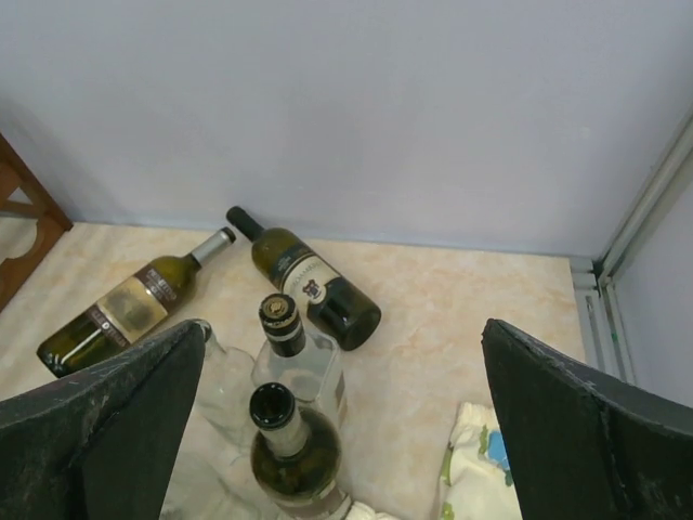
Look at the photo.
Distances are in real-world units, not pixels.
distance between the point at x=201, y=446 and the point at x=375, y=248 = 0.366 meters
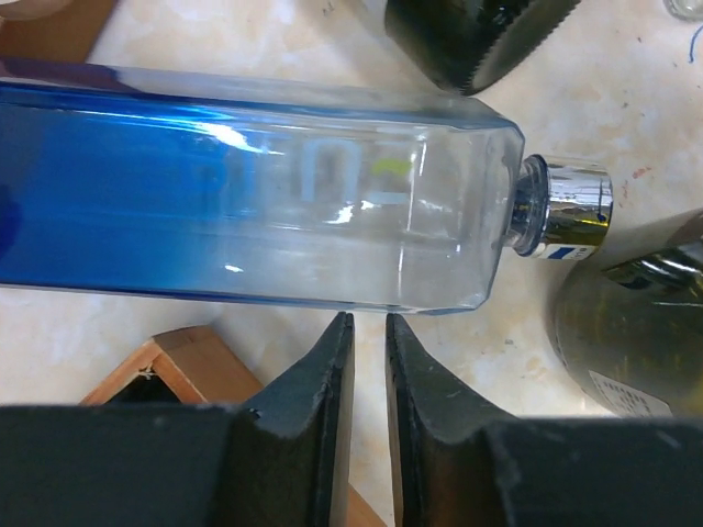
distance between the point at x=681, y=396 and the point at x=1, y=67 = 0.206 meters
